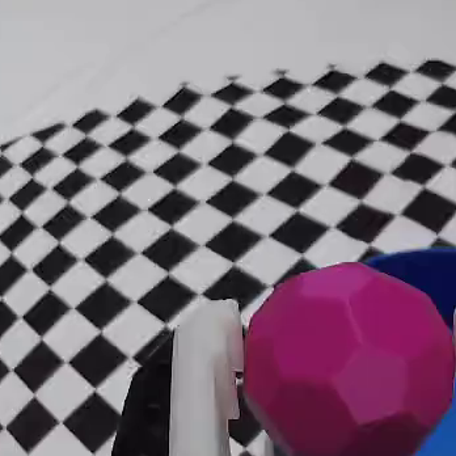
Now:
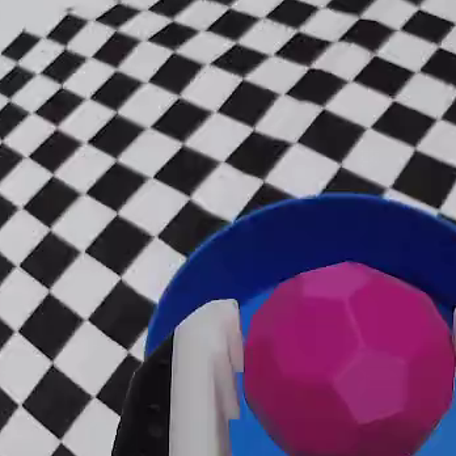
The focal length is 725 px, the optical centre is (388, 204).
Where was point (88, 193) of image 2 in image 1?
[207, 245]
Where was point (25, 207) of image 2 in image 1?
[144, 253]
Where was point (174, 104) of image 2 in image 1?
[288, 175]
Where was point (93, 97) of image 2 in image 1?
[210, 164]
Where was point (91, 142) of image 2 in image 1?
[208, 202]
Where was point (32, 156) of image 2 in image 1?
[149, 210]
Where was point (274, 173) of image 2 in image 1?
[378, 239]
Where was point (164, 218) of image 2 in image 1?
[278, 271]
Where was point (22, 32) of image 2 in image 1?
[137, 99]
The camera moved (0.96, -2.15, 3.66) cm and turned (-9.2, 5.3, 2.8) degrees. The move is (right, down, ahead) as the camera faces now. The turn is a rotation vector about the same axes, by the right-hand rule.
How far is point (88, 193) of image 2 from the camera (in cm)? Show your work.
Same point in image 1: (207, 245)
Lens distortion: too large to triangulate
Depth by eye ≈ 25.5 cm
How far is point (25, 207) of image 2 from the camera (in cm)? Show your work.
Same point in image 1: (144, 253)
Lens distortion: too large to triangulate
Depth by eye ≈ 25.1 cm
